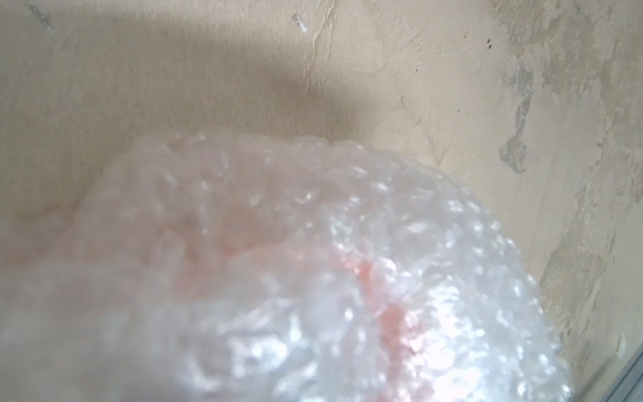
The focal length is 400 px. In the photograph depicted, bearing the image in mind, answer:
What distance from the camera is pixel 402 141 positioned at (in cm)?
17.7

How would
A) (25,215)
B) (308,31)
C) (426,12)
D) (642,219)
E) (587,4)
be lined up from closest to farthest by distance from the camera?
(25,215) → (308,31) → (426,12) → (587,4) → (642,219)

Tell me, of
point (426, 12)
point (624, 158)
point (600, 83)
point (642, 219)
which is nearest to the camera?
point (426, 12)

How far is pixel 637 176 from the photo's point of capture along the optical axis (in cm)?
40.6

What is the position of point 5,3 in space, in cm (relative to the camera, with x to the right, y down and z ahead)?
(-7.0, -4.1, 8.3)

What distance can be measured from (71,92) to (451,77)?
0.525ft

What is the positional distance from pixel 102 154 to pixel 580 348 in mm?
416

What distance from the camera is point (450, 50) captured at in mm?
189

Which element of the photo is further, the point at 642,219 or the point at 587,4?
the point at 642,219

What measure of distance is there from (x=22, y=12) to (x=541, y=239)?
307 mm

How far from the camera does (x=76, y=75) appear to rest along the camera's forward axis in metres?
0.094

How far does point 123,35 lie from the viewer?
3.88 inches

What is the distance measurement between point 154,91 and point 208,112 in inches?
0.64

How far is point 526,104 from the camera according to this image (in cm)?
24.5

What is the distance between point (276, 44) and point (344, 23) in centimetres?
3.1

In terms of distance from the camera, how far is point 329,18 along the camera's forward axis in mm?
141

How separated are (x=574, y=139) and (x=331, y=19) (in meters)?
0.235

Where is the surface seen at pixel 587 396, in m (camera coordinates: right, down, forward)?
(0.251, 0.174, 0.408)

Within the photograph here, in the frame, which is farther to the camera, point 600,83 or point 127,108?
point 600,83

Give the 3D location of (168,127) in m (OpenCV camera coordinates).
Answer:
(-0.043, -0.019, 0.110)

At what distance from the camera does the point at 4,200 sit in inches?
3.49

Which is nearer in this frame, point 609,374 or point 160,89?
point 160,89

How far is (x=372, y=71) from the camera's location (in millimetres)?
159
